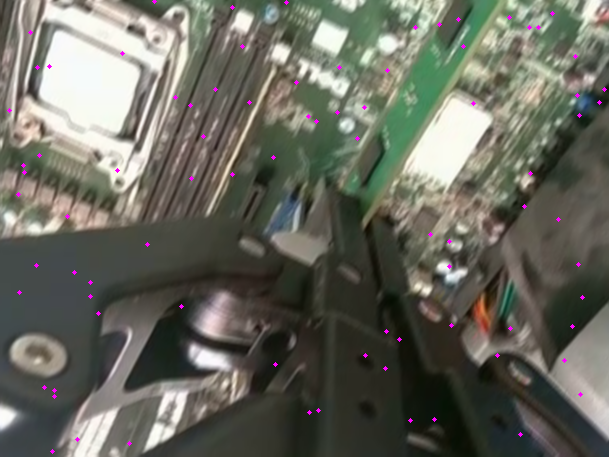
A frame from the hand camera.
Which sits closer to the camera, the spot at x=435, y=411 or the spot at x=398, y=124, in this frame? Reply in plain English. Depth-wise, of the spot at x=435, y=411 and the spot at x=398, y=124, the nearer is the spot at x=435, y=411.
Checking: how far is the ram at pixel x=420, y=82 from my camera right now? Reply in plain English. The picture puts the ram at pixel x=420, y=82 at a depth of 17.0 centimetres.
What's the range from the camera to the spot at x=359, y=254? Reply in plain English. The spot at x=359, y=254 has a depth from the camera of 13.8 centimetres.
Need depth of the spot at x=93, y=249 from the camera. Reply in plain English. The z-distance from the camera to the spot at x=93, y=249 is 9.6 centimetres.
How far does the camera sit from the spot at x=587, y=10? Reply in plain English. From the viewpoint of this photo, the spot at x=587, y=10 is 28.6 centimetres away.
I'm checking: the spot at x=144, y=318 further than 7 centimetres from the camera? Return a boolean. True
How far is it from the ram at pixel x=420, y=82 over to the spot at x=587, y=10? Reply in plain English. Going straight from the ram at pixel x=420, y=82 to the spot at x=587, y=10 covers 16.0 centimetres.
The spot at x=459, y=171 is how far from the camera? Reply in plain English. The spot at x=459, y=171 sits 32.6 centimetres from the camera.
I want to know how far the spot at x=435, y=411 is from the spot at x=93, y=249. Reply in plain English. Measured in 3D, the distance from the spot at x=435, y=411 to the spot at x=93, y=249 is 6.0 centimetres.
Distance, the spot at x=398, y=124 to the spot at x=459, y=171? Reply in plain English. The distance from the spot at x=398, y=124 to the spot at x=459, y=171 is 16.4 centimetres.
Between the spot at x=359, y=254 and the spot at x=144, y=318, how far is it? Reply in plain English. The vector from the spot at x=144, y=318 to the spot at x=359, y=254 has a length of 5.2 centimetres.
